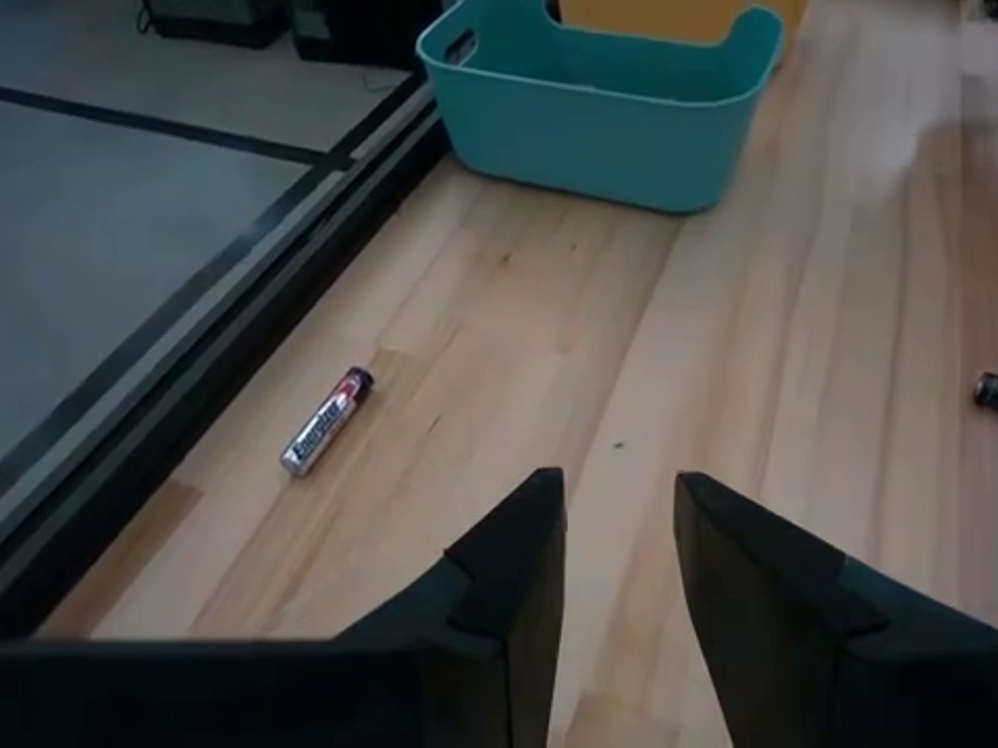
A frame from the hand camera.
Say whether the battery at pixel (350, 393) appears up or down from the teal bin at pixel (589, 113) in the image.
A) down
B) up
A) down
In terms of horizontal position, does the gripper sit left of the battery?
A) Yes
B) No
B) No
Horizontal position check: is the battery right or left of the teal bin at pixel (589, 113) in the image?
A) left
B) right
A) left
